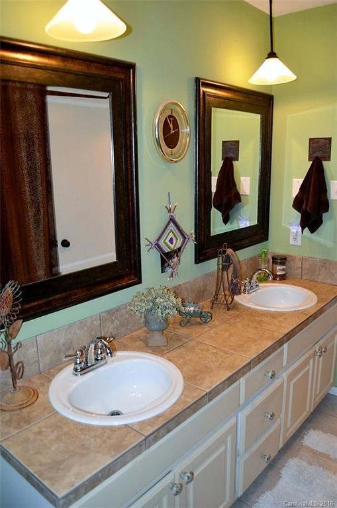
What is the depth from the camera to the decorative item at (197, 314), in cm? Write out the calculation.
Edges: (179, 314), (212, 314)
True size across the line of sight: about 16.0 cm
Size in pixels = 212 - 179 = 33 px
Focal length: about 380 px
Distance from the camera = focal length * true size / size in pixels = 380 * 16.0 / 33 = 184.2 cm
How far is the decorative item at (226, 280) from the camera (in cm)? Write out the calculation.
Edges: (225, 243), (217, 305)
True size across the line of sight: about 33.5 cm
Size in pixels = sqrt((225 - 217)^2 + (305 - 243)^2) = 63 px
Distance from the camera = focal length * true size / size in pixels = 380 * 33.5 / 63 = 202.1 cm
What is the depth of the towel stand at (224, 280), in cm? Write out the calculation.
Edges: (225, 243), (217, 305)
True size across the line of sight: about 33.5 cm
Size in pixels = sqrt((225 - 217)^2 + (305 - 243)^2) = 63 px
Distance from the camera = focal length * true size / size in pixels = 380 * 33.5 / 63 = 202.1 cm
